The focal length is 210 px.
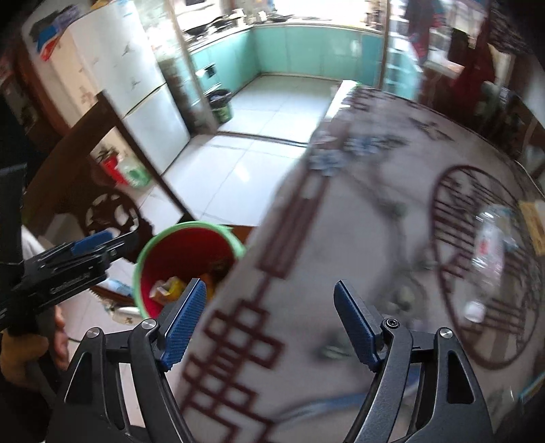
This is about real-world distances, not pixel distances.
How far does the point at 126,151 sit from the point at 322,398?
1782mm

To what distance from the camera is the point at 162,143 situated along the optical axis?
1.411m

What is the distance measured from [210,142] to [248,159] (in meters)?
0.447

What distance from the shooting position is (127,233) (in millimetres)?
164

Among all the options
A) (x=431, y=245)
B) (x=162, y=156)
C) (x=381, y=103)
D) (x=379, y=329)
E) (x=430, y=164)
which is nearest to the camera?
(x=379, y=329)

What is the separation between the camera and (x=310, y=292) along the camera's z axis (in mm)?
238

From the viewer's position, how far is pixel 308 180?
0.322 meters

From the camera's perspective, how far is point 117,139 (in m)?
1.173

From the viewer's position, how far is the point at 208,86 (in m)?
1.638

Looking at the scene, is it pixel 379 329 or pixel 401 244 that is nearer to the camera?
pixel 379 329

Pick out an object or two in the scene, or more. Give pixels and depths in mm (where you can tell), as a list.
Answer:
- white fridge (126,85): 885 mm
- patterned tablecloth (341,239): 266 mm
- bin (184,259): 469 mm
- crushed clear plastic bottle (491,245)

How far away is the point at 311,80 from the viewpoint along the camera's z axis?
2.067m

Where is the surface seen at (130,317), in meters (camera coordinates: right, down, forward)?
(-0.381, 0.258, 0.439)

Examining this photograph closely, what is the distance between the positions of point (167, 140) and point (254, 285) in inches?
63.26

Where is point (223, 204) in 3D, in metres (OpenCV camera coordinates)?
(-0.283, -0.117, 1.274)

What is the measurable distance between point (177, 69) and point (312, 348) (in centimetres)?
180.8

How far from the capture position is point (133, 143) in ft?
1.357

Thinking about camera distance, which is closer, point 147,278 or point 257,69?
point 147,278
